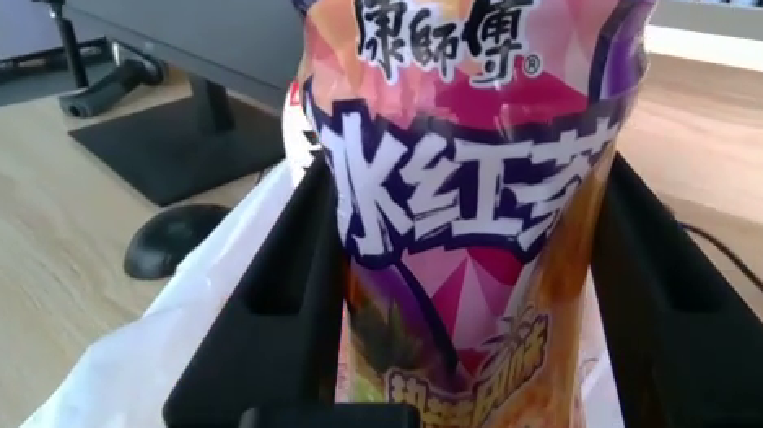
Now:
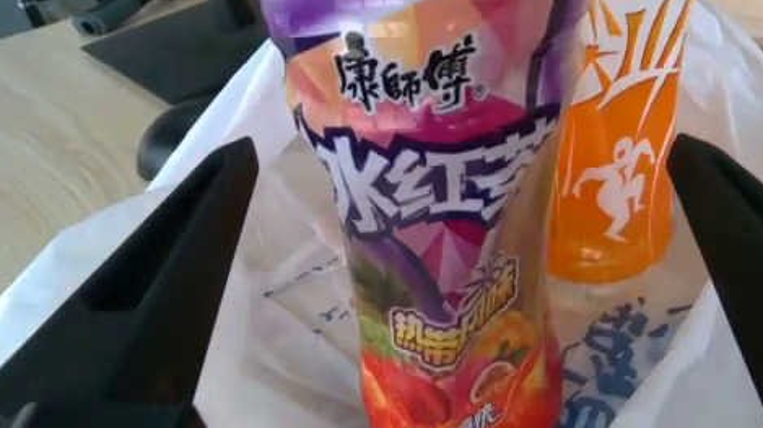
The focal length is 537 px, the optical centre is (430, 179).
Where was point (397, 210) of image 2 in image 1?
moved
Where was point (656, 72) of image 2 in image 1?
hidden
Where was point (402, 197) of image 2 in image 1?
moved
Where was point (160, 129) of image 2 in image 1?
[149, 230]
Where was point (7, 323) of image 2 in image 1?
[61, 422]
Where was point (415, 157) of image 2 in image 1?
moved
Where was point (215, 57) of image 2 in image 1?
[198, 159]
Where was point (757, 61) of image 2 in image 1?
hidden
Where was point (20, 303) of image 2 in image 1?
[70, 406]
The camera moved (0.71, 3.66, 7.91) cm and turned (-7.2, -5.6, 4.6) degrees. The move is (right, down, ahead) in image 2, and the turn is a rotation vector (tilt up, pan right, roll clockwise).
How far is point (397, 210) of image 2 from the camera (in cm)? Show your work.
Same point in image 1: it moved, so can't triangulate
Depth ≈ 10.1 cm
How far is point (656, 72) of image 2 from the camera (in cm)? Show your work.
Same point in image 1: hidden, so can't triangulate
Depth ≈ 16.3 cm
